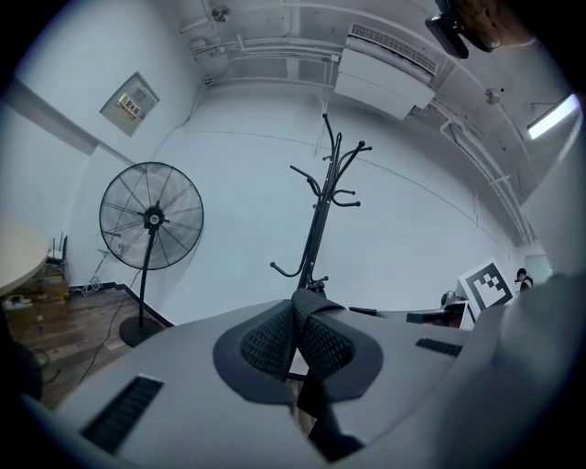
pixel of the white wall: (x=239, y=230)
